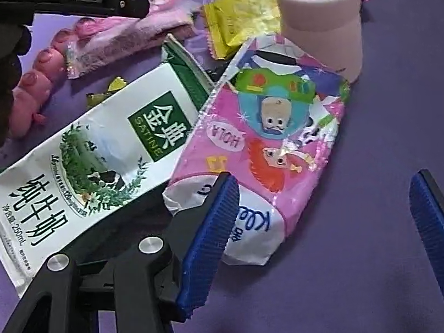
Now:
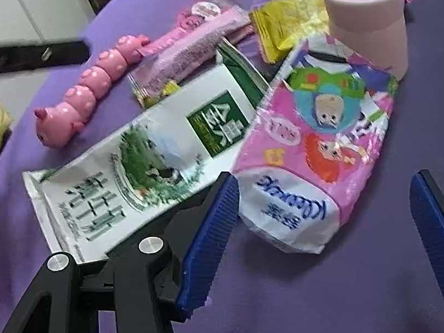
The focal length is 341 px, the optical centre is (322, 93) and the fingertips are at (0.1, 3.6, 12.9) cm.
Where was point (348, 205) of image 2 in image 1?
[293, 215]
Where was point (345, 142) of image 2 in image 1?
[292, 149]
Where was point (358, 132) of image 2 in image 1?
[305, 138]
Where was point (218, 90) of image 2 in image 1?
[161, 91]
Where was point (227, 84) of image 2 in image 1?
[171, 84]
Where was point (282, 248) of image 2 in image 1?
[225, 260]
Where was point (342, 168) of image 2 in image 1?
[288, 176]
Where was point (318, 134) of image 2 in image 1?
[263, 140]
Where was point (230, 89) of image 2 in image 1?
[173, 89]
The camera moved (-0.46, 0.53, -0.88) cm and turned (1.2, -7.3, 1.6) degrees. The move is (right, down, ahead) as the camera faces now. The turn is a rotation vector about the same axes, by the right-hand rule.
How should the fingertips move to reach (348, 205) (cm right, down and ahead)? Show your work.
Same point in image 1: (293, 215)
Lens distortion: too large to triangulate
Depth by eye ≈ 14.9 cm
Right of the camera ≈ 1.2 cm
Down from the camera ≈ 5.1 cm
From the fingertips = (right, down, depth) - fingertips = (1.2, 5.1, 14.9) - (0.1, 3.6, 12.9) = (1.1, 1.5, 2.0) cm
Between the fingers? no
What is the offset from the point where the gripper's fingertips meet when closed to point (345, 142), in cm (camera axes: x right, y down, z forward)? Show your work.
Same point in image 1: (292, 149)
Lens distortion: small
Corrected for the turn = (292, 149) rotated by (-1.2, 7.3, -1.6) degrees = (337, 156)
Parallax in y = 156 - 142 = 14 px
Pixels from centre = 156 - 93 = 63 px
Depth = (focal length · move down - pixels from centre · move ahead) / parallax = (341 · 0.53 - 63 · (-0.88)) / 14 = (180.73 - (-55.44)) / 14 = 236.17 / 14 = 16.9 cm
Right of the camera = (x - centre x) · depth / focal length = (345 - 322) · 16.9 / 341 = 1.1 cm
Down from the camera = (y - centre y) · depth / focal length = (142 - 93) · 16.9 / 341 = 2.4 cm
From the fingertips = (right, down, depth) - fingertips = (1.1, 2.4, 16.9) - (0.1, 3.6, 12.9) = (1.0, -1.2, 4.0) cm
Between the fingers? no
